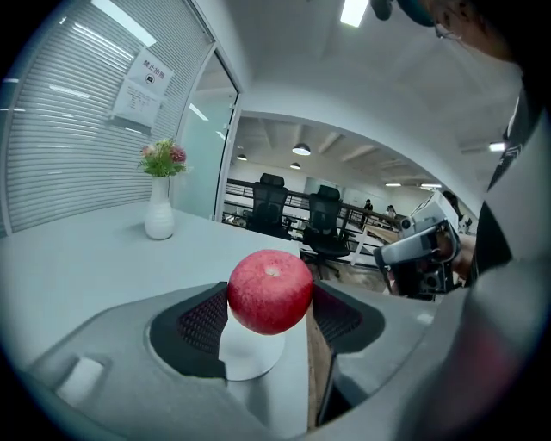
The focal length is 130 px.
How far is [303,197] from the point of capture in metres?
2.033

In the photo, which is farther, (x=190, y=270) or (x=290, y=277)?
(x=190, y=270)

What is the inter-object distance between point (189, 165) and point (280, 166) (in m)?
3.441

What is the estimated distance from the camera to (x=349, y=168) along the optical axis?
160.39 inches

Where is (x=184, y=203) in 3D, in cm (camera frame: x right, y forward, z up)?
(-98.9, 125.7, 16.6)

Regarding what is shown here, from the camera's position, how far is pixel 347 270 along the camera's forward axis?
1.790 m

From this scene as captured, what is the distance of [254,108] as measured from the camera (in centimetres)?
171.5

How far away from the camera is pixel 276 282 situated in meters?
0.080

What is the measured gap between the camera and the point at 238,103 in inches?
61.92

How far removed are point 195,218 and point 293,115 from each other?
207.6cm

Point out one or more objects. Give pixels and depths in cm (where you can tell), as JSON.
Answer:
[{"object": "plate", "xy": [250, 350]}, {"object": "apple", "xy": [269, 291], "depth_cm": 7.6}]

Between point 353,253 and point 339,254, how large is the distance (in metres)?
1.125

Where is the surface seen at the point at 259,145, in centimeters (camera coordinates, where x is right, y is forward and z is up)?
(-52.1, 408.7, 252.8)

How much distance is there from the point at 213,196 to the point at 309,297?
6.720ft

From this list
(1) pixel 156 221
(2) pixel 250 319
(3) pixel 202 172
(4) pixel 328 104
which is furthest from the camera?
(4) pixel 328 104

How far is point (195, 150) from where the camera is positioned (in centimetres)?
117.7

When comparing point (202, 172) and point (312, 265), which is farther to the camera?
point (312, 265)

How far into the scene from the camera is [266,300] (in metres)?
0.074
